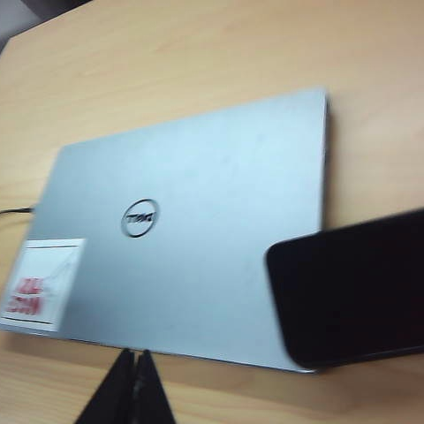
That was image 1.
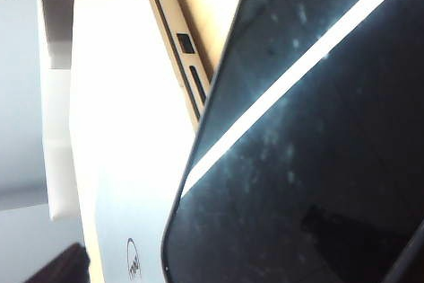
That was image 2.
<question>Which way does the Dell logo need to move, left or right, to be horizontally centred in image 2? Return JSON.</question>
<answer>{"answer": "right"}</answer>
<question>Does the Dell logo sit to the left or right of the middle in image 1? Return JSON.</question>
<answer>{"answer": "left"}</answer>
